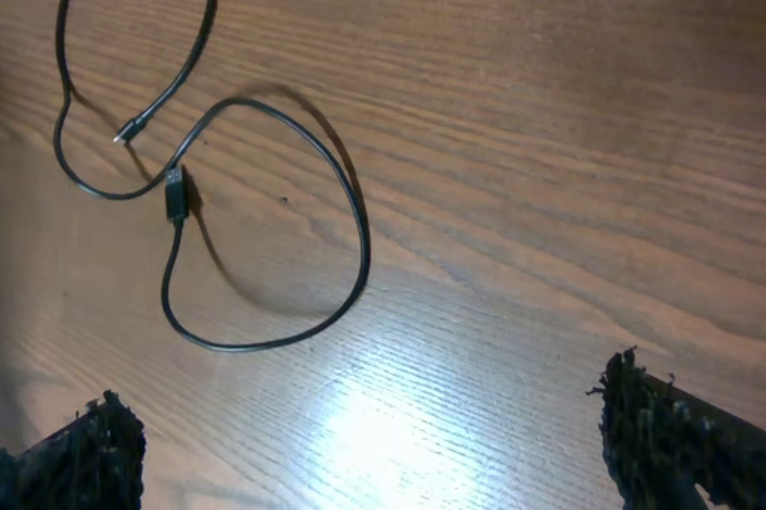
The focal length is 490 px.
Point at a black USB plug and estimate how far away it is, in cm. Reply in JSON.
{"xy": [175, 178], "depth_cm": 34.3}
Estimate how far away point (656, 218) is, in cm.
23.7
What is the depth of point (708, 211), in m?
0.229
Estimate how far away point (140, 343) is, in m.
0.371
